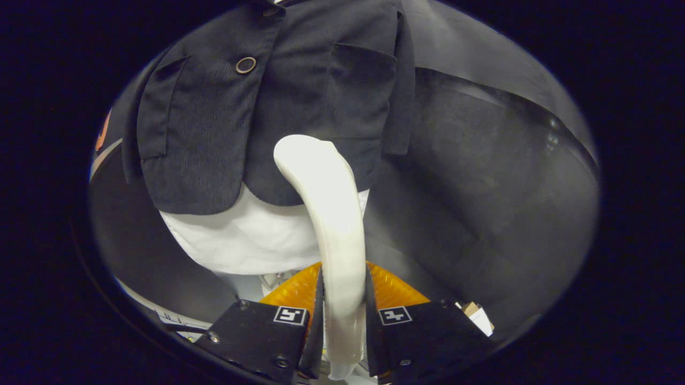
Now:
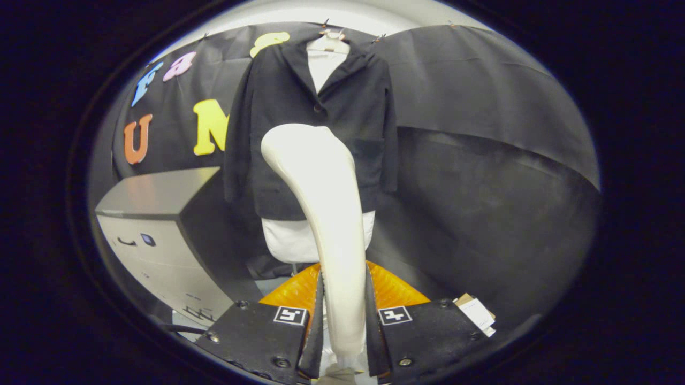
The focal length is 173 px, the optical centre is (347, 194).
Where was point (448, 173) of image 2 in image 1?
[469, 129]
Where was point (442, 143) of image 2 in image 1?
[465, 96]
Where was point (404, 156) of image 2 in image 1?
[419, 105]
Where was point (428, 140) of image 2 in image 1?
[448, 91]
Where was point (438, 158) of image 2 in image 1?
[458, 110]
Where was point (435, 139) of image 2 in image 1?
[457, 92]
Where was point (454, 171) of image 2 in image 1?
[476, 128]
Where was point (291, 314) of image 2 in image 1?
on the gripper
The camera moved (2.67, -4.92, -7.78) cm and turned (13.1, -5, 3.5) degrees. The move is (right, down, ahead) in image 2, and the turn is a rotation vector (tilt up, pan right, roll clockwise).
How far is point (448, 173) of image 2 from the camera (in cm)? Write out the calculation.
Match in image 1: (469, 129)
Lens distortion: too large to triangulate
Depth by eye ≈ 33.0 cm
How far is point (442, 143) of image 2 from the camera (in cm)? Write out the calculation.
Match in image 1: (465, 96)
Lens distortion: too large to triangulate
Depth by eye ≈ 31.6 cm
